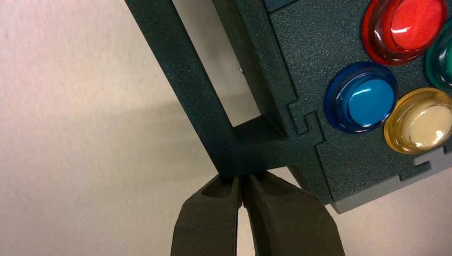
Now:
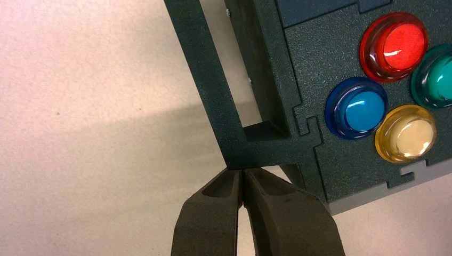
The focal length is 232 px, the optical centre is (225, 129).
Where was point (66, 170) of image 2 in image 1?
[22, 107]
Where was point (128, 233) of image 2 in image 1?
[97, 183]
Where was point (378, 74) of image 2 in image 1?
moved
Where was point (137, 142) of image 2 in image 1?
[103, 76]
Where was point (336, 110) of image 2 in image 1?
moved
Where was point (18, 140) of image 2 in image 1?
out of view
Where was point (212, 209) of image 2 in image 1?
on the gripper
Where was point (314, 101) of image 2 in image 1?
moved
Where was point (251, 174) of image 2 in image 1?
on the gripper
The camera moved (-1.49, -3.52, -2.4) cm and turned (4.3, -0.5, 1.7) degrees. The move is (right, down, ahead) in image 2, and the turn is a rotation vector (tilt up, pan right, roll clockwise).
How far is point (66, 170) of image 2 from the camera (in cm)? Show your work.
In image 1: (22, 107)
Lens distortion: small
Without the rotation = (22, 107) rotated by (-4.3, 0.5, -1.7) degrees = (26, 131)
Parallax in x = 26 − 66 = -40 px
Pixels from centre = 26 − 225 = -199 px
Depth = (focal length × move right − pixels from centre × move ahead) ÷ parallax = (232 × (-1.49) − (-199) × (-2.4)) ÷ (-40) = (-345.68 − 477.6) ÷ (-40) = -823.28 ÷ (-40) = 20.6 cm
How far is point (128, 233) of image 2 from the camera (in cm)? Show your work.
In image 1: (97, 183)
Lens distortion: small
Without the rotation = (97, 183) rotated by (-4.3, 0.5, -1.7) degrees = (99, 205)
Parallax in x = 99 − 128 = -29 px
Pixels from centre = 99 − 225 = -126 px
Depth = (focal length × move right − pixels from centre × move ahead) ÷ parallax = (232 × (-1.49) − (-126) × (-2.4)) ÷ (-29) = (-345.68 − 302.4) ÷ (-29) = -648.08 ÷ (-29) = 22.3 cm
